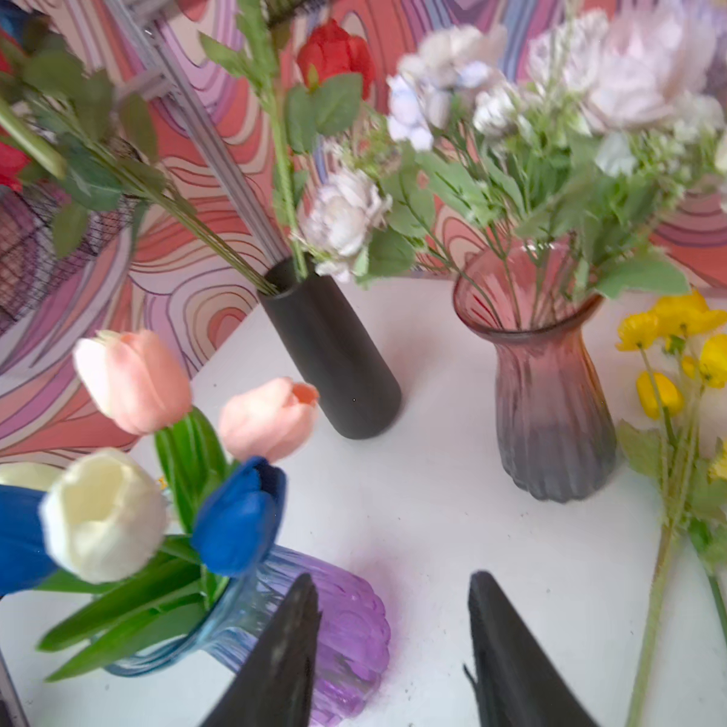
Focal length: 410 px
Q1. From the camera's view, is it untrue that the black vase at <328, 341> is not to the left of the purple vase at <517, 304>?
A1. yes

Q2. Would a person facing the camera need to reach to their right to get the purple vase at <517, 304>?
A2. no

